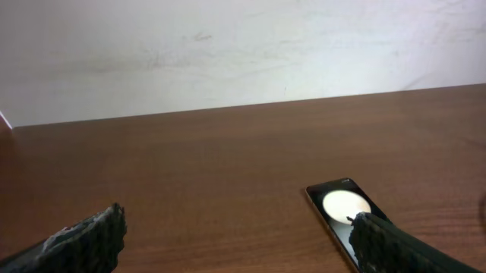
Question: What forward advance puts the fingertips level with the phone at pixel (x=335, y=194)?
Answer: 193 millimetres

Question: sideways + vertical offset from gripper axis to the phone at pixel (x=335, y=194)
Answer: 123 millimetres right, then 143 millimetres down

